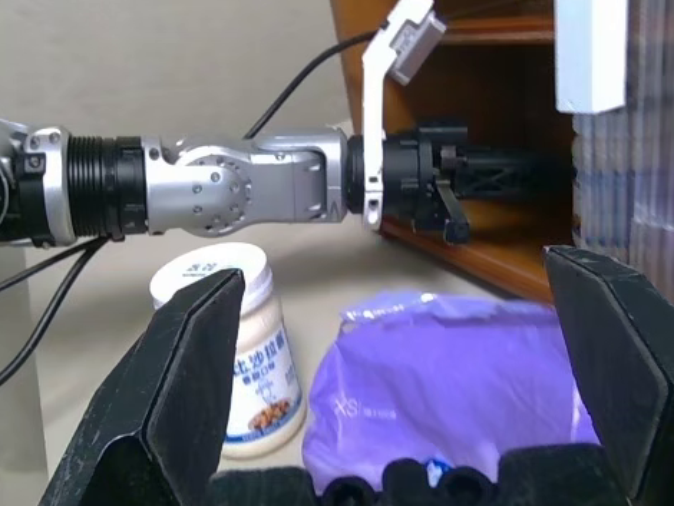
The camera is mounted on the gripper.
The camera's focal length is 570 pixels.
A string stretched from the spot at pixel (x=623, y=36) to the spot at pixel (x=50, y=17) would measure 87.2 cm.
Looking through the camera, the spot at pixel (x=634, y=165) is about 25.6 cm away.
The distance between the camera and the spot at pixel (x=50, y=17) comes out to 84.3 cm.
